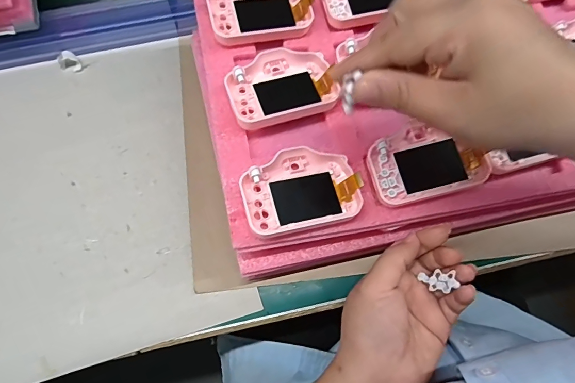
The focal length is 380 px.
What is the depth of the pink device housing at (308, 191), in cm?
27.5
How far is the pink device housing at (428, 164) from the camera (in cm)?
28.6
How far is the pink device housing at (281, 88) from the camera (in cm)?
29.5
